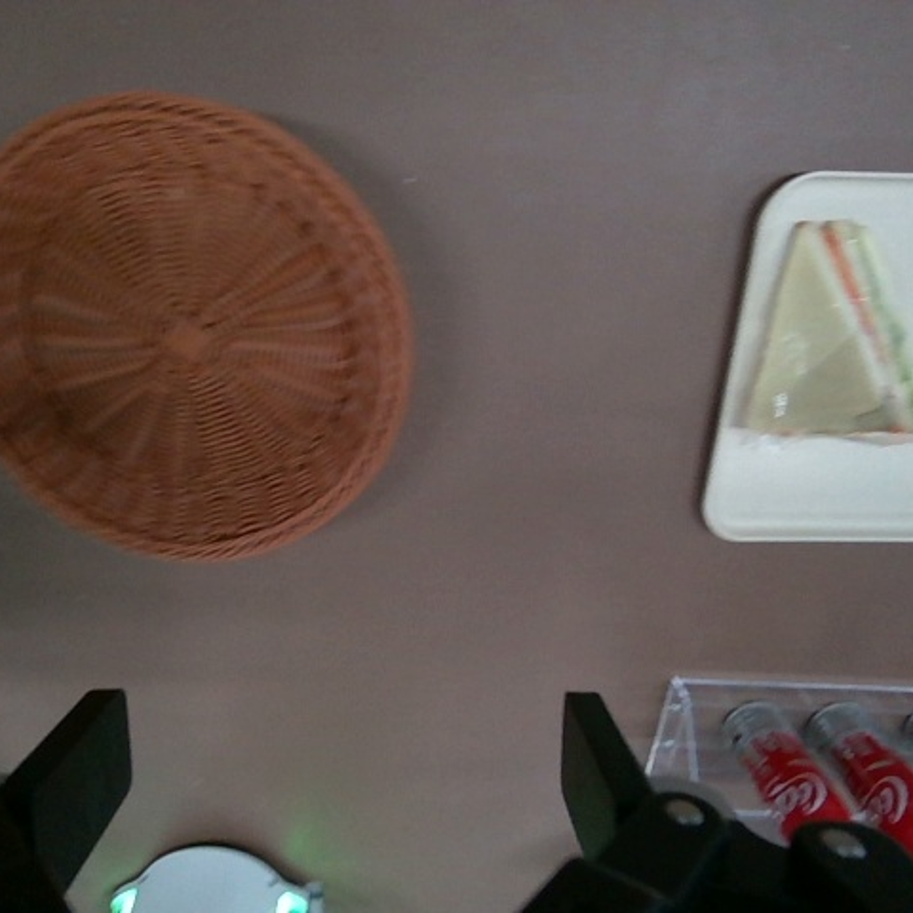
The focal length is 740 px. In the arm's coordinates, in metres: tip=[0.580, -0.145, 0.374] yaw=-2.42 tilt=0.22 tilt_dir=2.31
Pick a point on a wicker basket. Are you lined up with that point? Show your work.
Wicker basket: pixel (175, 318)
Going straight down, the gripper lands at: (381, 359)
Error right in the picture ≈ -0.136 m
Error up in the picture ≈ 0.020 m
Picture right, in the arm's axes = (cos(yaw), sin(yaw)) = (cos(-2.42), sin(-2.42)) = (-0.751, -0.661)
Picture up, in the arm's axes = (-sin(yaw), cos(yaw)) = (0.661, -0.751)
Move = error right × picture right + error up × picture up = -0.136 × (-0.751, -0.661) + 0.020 × (0.661, -0.751) = (0.115, 0.075) m
Target = tip + move = (0.580, -0.145) + (0.115, 0.075) = (0.695, -0.070) m
Length of the move = √(0.115² + 0.075²) = 0.137 m
Lined up (within 0.02 m)? 0.137 ≥ 0.02, so no
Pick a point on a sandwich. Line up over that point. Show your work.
Sandwich: pixel (834, 375)
Going straight down, the gripper lands at: (381, 359)
Error right in the picture ≈ 0.283 m
Error up in the picture ≈ -0.010 m
Picture right, in the arm's axes = (cos(yaw), sin(yaw)) = (cos(-2.42), sin(-2.42)) = (-0.751, -0.661)
Picture up, in the arm's axes = (-sin(yaw), cos(yaw)) = (0.661, -0.751)
Move = error right × picture right + error up × picture up = 0.283 × (-0.751, -0.661) + (-0.010) × (0.661, -0.751) = (-0.219, -0.180) m
Target = tip + move = (0.580, -0.145) + (-0.219, -0.180) = (0.361, -0.325) m
Length of the move = √((-0.219)² + (-0.180)²) = 0.283 m
Lined up already (within 0.02 m)? 0.283 ≥ 0.02, so no
